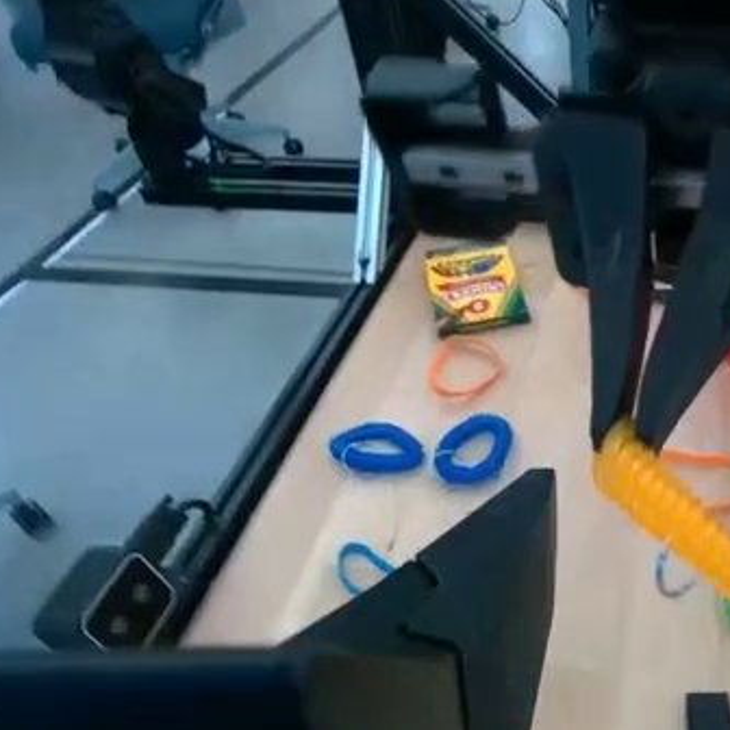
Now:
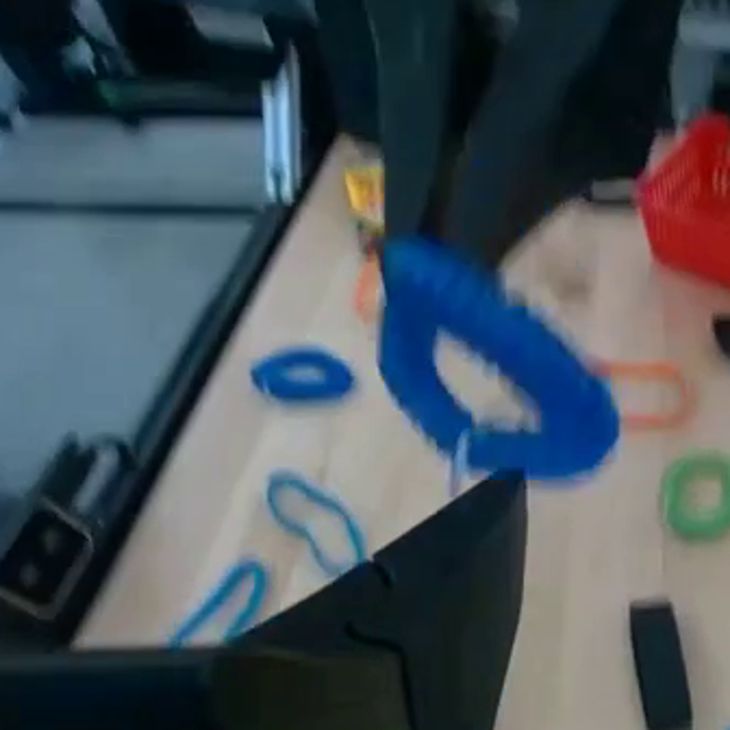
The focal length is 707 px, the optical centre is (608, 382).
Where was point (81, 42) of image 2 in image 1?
[203, 139]
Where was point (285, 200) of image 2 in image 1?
[369, 284]
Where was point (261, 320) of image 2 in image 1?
[341, 393]
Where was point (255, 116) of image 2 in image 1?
[349, 209]
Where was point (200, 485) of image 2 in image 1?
[276, 550]
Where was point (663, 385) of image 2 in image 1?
[723, 477]
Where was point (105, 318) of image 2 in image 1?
[179, 385]
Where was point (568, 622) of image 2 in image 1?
[623, 709]
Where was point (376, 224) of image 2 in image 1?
[453, 308]
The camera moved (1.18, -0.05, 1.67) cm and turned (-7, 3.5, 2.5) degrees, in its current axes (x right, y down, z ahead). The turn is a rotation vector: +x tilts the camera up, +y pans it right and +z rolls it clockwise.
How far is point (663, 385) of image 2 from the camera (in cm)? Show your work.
Same point in image 1: (723, 477)
Lens distortion: small
With the camera's turn undone = (723, 477) rotated by (7, -3.5, -2.5) degrees = (680, 386)
Disparity in x = 680 - 663 = 17 px
Pixels from centre = 680 - 608 = 72 px
Depth = (focal length * move right - pixels from centre * move ahead) / disparity = (707 * 1.18 - 72 * 1.67) / 17 = (834.26 - 120.24) / 17 = 714.02 / 17 = 42.0 cm
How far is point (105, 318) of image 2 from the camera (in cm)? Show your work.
Same point in image 1: (179, 385)
Lens distortion: small
With the camera's turn undone = (179, 385) rotated by (7, -3.5, -2.5) degrees = (114, 317)
Disparity in x = 114 - 105 = 9 px, too small to triangulate
Depth: about 161.1 cm
